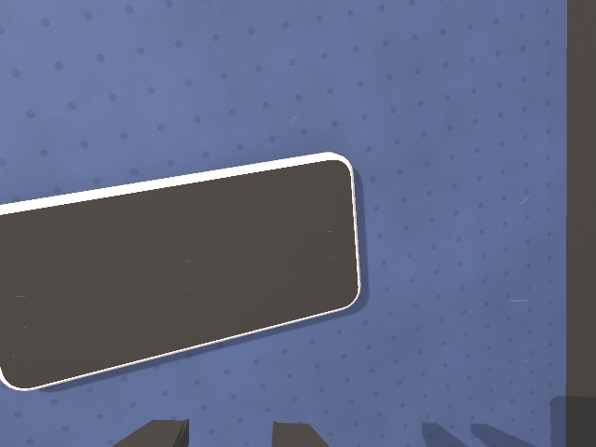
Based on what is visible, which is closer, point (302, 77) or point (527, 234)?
point (302, 77)

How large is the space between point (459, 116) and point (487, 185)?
3.8cm

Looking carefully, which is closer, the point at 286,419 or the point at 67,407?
the point at 67,407

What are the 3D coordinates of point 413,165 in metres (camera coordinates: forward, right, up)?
(0.225, 0.052, 0.026)

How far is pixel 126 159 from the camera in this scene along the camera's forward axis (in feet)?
0.607

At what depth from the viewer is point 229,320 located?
20.7 centimetres

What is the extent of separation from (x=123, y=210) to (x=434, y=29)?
0.146 m

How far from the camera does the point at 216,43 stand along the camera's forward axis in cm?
18.4

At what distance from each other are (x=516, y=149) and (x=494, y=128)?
0.017 metres

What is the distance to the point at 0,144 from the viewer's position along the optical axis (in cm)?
17.1

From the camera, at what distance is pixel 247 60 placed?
0.622 feet

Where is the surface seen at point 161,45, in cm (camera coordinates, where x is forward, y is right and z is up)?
(17.8, -4.9, 6.4)

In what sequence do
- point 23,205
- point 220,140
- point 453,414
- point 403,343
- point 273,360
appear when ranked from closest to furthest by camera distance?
1. point 23,205
2. point 220,140
3. point 273,360
4. point 403,343
5. point 453,414

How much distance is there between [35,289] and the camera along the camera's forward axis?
7.04 inches

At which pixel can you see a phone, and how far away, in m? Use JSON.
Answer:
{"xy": [172, 265], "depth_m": 0.193}

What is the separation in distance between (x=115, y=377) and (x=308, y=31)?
16.0cm

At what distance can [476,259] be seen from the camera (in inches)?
9.89

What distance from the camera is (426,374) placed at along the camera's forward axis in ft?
0.857
